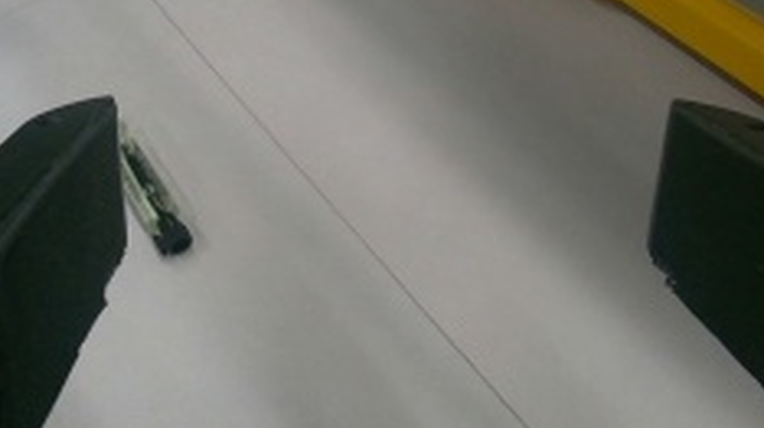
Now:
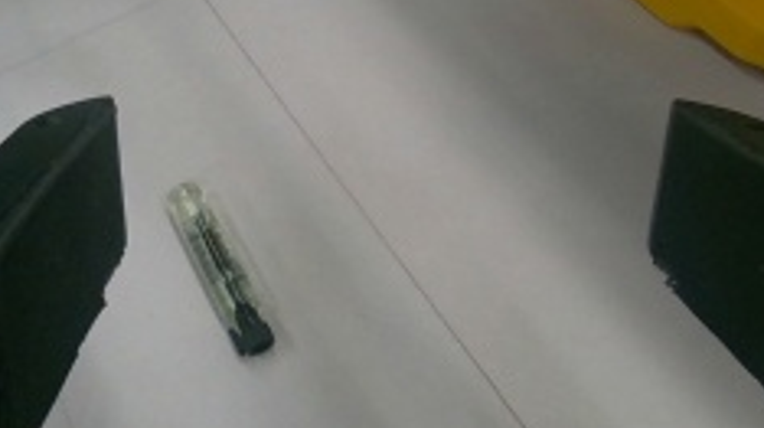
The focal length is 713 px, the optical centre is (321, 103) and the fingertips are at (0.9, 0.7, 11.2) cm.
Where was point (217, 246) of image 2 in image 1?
[140, 168]
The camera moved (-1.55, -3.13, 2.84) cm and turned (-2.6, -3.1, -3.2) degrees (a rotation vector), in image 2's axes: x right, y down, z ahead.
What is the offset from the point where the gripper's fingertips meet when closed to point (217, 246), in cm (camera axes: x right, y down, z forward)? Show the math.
In image 1: (140, 168)
Lens distortion: small
With the camera's turn undone = (140, 168) rotated by (2.6, 3.1, 3.2) degrees = (179, 126)
Shift in y = 126 - 246 = -120 px
Pixels from centre = 126 - 103 = 23 px
Depth = (focal length × move down - pixels from centre × move ahead) / shift = (713 × (-3.13) - 23 × 2.84) / (-120) = (-2231.69 - 65.32) / (-120) = -2297.01 / (-120) = 19.1 cm
Right of the camera = (x - centre x) × depth / focal length = (217 - 321) × 19.1 / 713 = -2.8 cm
Down from the camera = (y - centre y) × depth / focal length = (246 - 103) × 19.1 / 713 = 3.8 cm
Offset = (right, down, depth) - fingertips = (-2.8, 3.8, 19.1) - (0.9, 0.7, 11.2) = (-3.7, 3.1, 7.9) cm
Between the fingers? no
